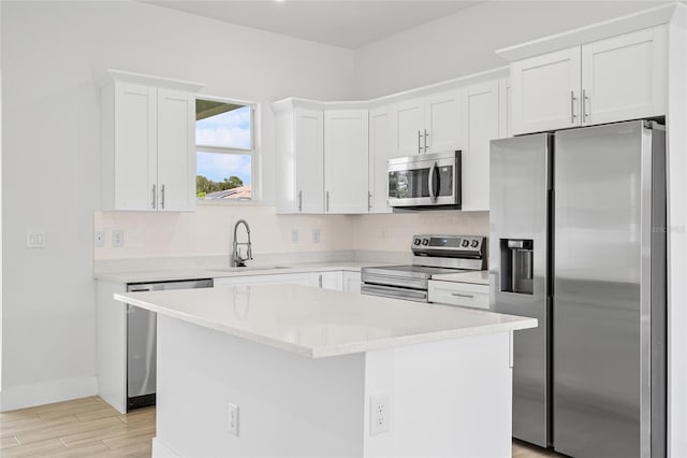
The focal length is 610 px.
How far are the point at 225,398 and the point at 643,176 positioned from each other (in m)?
2.21

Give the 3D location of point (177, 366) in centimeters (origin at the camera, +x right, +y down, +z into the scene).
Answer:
(-83, 68, 305)

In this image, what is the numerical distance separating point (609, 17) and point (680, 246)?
5.79ft

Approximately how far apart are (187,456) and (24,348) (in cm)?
197

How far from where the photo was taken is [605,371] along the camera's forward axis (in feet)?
10.2

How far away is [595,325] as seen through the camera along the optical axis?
10.3 feet

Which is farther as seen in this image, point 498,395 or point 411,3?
point 411,3

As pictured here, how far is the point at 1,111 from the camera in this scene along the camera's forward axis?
417 centimetres

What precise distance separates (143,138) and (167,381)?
200cm

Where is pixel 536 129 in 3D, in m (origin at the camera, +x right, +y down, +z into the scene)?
(1.12, -0.58, 3.56)

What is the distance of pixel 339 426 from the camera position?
1.99 m

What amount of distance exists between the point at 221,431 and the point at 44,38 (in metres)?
3.19

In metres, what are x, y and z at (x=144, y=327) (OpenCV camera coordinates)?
(-1.35, 0.66, 4.15)

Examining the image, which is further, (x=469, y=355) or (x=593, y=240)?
(x=593, y=240)

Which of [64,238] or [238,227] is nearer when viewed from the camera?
[64,238]

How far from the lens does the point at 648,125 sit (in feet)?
9.78

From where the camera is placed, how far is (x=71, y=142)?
175 inches

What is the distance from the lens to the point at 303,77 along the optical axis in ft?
18.9

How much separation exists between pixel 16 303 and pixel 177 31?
95.0 inches

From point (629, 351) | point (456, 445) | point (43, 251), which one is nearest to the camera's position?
point (456, 445)

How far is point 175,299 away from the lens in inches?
109

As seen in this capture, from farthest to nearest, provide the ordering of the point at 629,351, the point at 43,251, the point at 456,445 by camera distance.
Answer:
the point at 43,251 > the point at 629,351 > the point at 456,445

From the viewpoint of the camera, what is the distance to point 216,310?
246 centimetres
